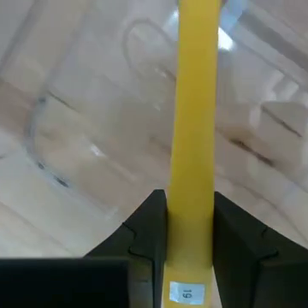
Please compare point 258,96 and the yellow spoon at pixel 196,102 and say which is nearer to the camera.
The yellow spoon at pixel 196,102
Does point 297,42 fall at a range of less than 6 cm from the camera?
No
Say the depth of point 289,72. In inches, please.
5.4 in
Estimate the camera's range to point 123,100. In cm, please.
15.4 cm
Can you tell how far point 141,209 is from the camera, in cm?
8.7 cm
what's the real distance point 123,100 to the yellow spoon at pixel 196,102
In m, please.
0.073 m
